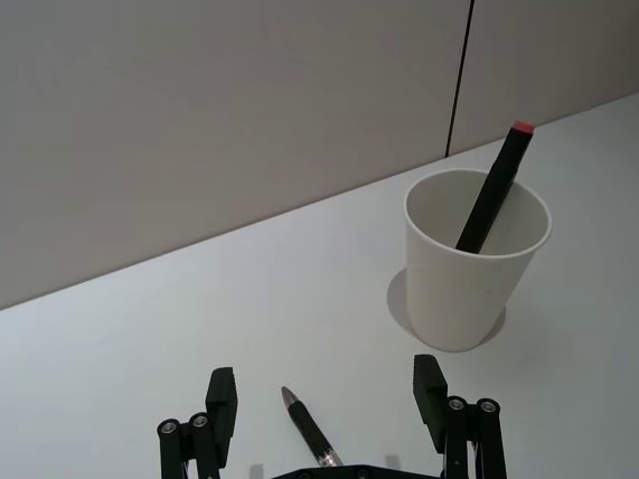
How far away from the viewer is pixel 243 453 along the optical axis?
276mm

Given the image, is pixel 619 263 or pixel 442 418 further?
pixel 619 263

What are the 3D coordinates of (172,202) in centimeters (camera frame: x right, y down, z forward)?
(-12.9, -3.3, 38.3)

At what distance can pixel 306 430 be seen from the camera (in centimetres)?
27.7

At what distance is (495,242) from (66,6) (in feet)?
1.059

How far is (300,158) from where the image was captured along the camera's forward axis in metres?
0.423

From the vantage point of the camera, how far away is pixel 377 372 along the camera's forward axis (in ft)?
1.043

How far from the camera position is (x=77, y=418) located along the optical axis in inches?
11.37

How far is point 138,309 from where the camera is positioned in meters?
0.355

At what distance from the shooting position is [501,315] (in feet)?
1.161

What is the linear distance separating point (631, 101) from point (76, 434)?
75.8cm

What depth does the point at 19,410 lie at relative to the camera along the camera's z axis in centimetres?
29.1

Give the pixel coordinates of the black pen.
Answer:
(310, 426)

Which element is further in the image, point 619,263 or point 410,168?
point 410,168

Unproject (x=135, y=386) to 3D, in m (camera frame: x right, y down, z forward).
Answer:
(-0.129, 0.103, 0.306)

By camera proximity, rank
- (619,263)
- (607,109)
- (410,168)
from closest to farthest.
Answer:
(619,263) → (410,168) → (607,109)

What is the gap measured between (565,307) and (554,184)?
0.176 metres

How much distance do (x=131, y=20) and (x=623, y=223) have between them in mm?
467
